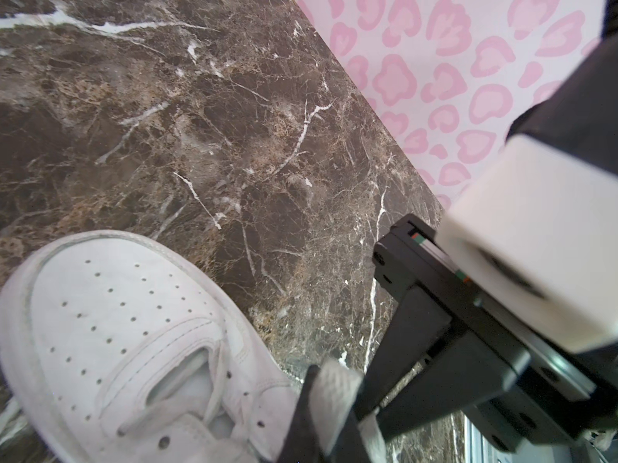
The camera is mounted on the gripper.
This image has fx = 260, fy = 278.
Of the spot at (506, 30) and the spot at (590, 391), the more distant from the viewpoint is the spot at (506, 30).
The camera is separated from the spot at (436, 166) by 59 cm.
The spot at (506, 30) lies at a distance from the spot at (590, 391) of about 55 cm.
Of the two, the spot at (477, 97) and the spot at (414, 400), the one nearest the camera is the spot at (414, 400).
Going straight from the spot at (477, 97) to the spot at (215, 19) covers 47 cm.
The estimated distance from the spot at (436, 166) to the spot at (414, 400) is 60 cm.
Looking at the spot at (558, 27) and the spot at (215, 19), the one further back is the spot at (558, 27).
